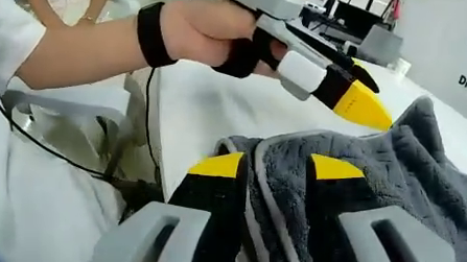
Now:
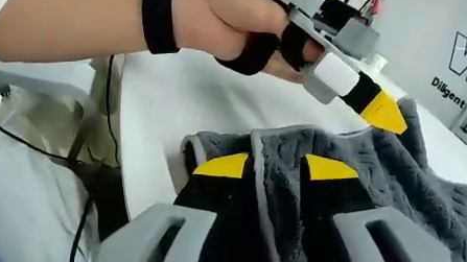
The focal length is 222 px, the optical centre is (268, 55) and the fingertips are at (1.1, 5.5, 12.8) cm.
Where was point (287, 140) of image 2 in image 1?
[307, 142]
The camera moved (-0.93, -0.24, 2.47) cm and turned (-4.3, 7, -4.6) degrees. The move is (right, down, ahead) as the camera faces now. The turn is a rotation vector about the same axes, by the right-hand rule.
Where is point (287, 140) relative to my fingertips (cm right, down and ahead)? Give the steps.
Same point in image 1: (307, 142)
Lens distortion: too large to triangulate
Depth by eye ≈ 15.8 cm
Right of the camera ≈ 1.4 cm
Down from the camera ≈ 6.5 cm
From the fingertips = (right, down, depth) - fingertips = (1.4, 6.5, 15.8) - (1.1, 5.5, 12.8) = (0.3, 1.0, 3.0) cm
Between the fingers? no
